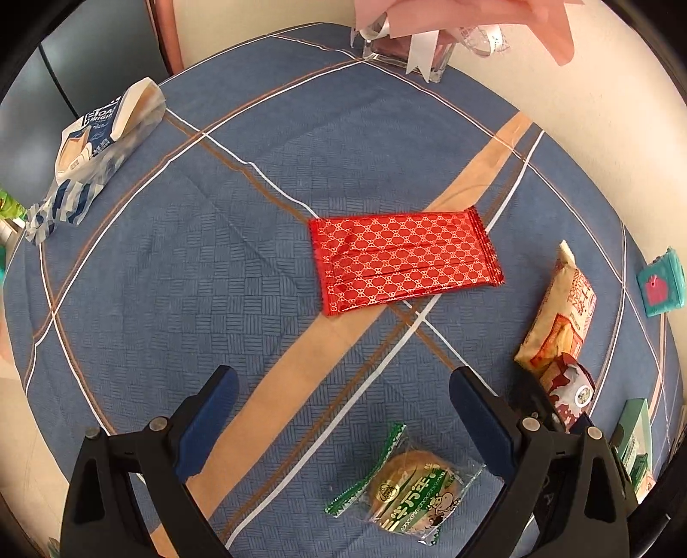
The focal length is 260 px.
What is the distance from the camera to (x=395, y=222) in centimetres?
15.1

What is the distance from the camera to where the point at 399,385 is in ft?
0.428

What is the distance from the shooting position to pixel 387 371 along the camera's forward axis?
0.132 m

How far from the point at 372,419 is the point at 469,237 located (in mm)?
125

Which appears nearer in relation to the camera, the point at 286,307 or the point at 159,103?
the point at 286,307

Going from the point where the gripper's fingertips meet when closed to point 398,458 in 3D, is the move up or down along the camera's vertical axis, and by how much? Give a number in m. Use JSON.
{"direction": "down", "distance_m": 0.044}

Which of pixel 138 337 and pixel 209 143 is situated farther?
pixel 209 143

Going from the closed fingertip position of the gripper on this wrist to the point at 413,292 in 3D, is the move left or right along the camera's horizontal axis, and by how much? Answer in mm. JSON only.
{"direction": "right", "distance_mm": 39}

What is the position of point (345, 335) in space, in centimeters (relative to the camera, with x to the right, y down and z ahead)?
(0.1, 2.1, 13.6)

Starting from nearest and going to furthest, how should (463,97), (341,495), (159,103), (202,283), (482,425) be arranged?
(482,425)
(341,495)
(202,283)
(159,103)
(463,97)

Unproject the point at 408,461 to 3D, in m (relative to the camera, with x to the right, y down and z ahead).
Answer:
(0.031, 0.079, 0.104)

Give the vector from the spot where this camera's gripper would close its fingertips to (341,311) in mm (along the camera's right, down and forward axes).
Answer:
(0, -26, 6)

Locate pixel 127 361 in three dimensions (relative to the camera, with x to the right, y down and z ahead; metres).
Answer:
(-0.131, 0.041, 0.118)

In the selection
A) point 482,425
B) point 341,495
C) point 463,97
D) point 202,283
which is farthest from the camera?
point 463,97

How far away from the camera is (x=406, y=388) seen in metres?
0.130

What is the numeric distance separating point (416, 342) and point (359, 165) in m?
0.127

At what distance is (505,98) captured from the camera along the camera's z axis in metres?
0.267

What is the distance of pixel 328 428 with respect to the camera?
12.1cm

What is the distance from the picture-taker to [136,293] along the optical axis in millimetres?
131

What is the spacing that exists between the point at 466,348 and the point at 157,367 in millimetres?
179

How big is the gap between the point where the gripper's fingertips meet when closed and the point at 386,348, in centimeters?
2.5

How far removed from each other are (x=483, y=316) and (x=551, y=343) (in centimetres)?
5.1

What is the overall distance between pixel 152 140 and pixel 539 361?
0.369 meters

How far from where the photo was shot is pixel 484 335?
0.142 meters

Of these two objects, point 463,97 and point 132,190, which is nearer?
point 132,190

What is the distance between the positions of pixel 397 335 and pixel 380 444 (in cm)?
6.0

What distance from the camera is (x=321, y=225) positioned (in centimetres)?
14.9
